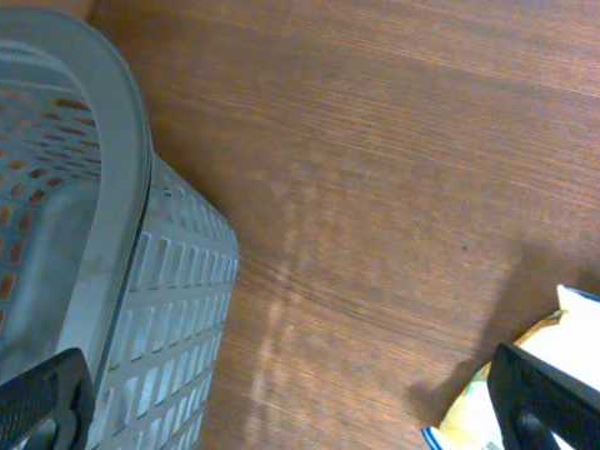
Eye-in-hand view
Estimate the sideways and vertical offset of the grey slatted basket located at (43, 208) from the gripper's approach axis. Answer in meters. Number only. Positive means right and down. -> [-0.266, 0.099]
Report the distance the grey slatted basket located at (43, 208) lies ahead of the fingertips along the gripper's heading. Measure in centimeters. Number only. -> 32.2
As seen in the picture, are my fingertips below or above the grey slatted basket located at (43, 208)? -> below
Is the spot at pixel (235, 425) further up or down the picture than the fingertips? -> down
